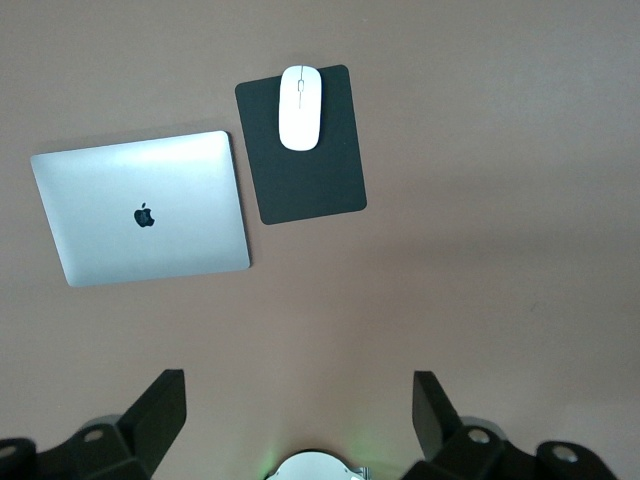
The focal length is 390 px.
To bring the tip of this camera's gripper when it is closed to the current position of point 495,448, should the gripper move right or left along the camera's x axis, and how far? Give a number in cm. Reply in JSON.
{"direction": "right", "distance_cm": 5.5}

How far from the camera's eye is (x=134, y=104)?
0.56 m

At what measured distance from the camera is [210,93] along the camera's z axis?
0.56 metres

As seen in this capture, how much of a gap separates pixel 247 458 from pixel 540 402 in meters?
0.54

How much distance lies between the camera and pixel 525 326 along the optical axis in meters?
0.64

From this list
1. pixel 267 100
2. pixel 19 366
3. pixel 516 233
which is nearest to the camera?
pixel 267 100

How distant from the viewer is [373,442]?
0.70 m

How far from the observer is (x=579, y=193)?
0.58 meters

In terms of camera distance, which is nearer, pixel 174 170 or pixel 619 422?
pixel 174 170

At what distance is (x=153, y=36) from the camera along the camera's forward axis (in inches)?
21.20

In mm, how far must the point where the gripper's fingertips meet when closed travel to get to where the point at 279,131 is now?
448

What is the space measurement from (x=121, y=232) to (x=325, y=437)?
1.631 feet

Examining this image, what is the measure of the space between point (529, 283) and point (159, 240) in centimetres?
59.0

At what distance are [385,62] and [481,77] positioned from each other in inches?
5.40

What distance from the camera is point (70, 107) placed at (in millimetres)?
565

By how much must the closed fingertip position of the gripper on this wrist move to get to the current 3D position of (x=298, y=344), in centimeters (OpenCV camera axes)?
(-3.1, 10.6, 48.8)

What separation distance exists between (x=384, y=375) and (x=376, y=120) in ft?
1.37

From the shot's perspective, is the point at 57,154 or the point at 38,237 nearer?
the point at 57,154

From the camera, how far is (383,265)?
61.4 centimetres

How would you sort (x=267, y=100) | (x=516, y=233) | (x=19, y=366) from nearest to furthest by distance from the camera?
(x=267, y=100) < (x=516, y=233) < (x=19, y=366)

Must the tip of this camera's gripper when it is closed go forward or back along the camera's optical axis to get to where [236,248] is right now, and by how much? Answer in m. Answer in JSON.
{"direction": "forward", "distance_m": 0.439}

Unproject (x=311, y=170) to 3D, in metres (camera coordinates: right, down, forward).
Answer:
(-0.017, -0.110, 0.580)

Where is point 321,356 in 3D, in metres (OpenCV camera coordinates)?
(-0.003, 0.190, 0.657)

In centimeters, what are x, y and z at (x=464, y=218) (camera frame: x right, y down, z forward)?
(21.6, -4.0, 59.2)

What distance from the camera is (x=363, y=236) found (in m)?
0.60

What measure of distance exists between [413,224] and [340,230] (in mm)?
113
